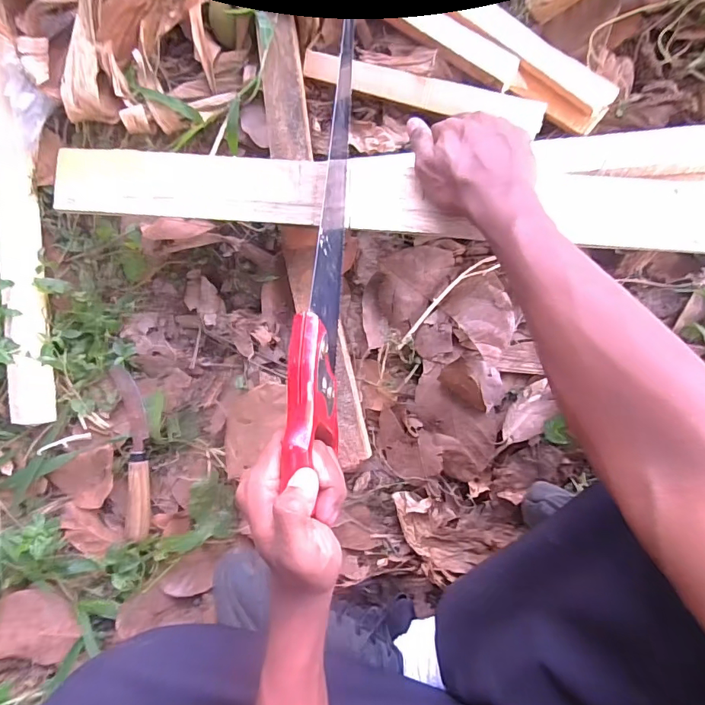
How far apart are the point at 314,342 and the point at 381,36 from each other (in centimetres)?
36.0

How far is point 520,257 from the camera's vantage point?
310 millimetres

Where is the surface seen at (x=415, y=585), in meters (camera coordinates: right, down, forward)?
(0.064, 0.238, 0.468)

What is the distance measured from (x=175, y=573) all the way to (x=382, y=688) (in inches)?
9.67

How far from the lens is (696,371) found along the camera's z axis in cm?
22.2

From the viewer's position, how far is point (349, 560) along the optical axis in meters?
0.474

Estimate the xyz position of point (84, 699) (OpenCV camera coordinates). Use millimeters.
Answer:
(-191, 248, 328)

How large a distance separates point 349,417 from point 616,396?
259mm

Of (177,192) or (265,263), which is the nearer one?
(177,192)

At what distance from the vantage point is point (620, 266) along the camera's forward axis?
415 millimetres

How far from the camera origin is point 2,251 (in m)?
0.514

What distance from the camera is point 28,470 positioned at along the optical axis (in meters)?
0.497

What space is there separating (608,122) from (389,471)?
1.306 ft

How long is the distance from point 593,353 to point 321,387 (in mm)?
165

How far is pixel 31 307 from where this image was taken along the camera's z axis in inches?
19.89

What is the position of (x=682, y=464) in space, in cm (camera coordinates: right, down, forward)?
(14.7, 5.0, 20.5)

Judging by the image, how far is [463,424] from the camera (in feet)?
1.450

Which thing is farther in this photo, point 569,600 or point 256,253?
point 256,253

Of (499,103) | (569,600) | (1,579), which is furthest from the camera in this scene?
(1,579)

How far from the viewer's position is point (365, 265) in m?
0.486

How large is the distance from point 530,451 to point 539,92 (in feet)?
1.104

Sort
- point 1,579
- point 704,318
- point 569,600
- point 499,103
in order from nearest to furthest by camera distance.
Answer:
point 569,600 → point 704,318 → point 499,103 → point 1,579
